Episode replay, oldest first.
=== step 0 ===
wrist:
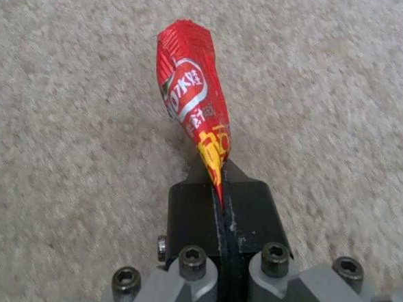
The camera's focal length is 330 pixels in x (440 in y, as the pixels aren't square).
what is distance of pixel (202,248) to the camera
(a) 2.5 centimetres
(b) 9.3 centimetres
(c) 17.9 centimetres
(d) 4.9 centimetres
b
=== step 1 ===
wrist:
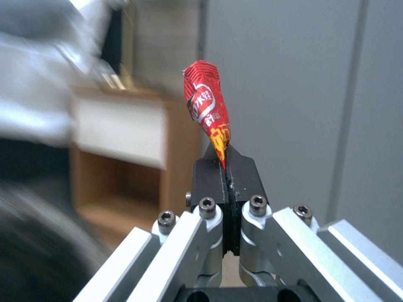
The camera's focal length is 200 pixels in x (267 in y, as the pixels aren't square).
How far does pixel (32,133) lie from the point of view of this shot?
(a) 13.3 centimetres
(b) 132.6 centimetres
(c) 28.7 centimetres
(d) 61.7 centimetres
d
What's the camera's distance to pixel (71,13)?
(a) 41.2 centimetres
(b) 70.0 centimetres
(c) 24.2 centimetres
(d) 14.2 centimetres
b
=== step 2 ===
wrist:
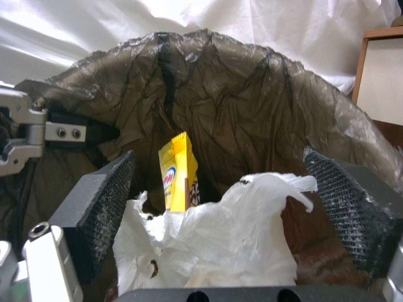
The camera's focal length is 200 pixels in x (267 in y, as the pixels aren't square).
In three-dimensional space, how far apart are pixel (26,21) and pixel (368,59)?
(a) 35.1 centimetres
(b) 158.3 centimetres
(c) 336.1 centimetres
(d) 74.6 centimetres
d
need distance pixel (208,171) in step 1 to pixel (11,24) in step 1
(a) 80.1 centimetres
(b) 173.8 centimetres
a
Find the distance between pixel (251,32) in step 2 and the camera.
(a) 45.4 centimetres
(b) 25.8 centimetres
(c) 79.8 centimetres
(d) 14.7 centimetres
a
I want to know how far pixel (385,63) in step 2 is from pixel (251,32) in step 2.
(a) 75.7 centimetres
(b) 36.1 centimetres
b
